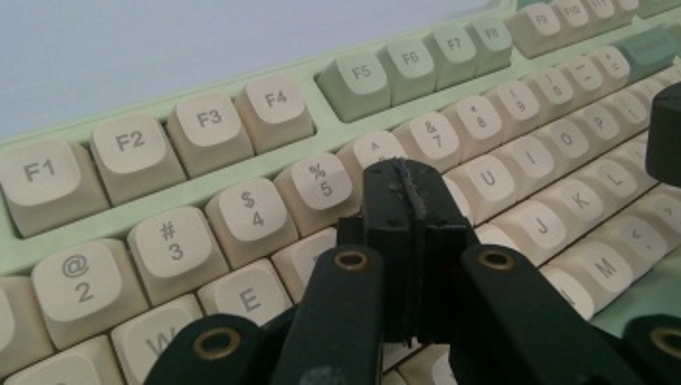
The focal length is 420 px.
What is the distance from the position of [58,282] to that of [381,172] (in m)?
0.070

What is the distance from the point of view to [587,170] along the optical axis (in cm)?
13.4

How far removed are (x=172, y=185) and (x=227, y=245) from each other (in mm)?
23

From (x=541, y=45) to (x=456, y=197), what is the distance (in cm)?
8.5

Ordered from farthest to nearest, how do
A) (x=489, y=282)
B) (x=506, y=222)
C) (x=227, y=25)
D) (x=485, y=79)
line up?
(x=227, y=25) > (x=485, y=79) > (x=506, y=222) > (x=489, y=282)

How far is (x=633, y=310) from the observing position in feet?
0.372

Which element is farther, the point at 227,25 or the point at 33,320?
the point at 227,25

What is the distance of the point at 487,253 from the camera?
0.238 feet

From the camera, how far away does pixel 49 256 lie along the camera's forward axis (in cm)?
8.6

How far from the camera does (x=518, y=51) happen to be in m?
0.161

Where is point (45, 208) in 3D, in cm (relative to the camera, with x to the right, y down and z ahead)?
(-6.4, 0.4, 9.2)

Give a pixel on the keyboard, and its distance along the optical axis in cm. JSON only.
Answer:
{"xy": [235, 179], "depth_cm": 11.0}

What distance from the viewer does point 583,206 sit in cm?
12.4

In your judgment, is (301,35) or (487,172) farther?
(301,35)

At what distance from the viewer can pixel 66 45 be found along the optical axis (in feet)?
0.528

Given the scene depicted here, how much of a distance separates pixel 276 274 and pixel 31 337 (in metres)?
0.048

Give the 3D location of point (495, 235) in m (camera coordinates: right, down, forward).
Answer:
(0.043, 0.012, 0.113)

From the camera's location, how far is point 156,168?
100 millimetres
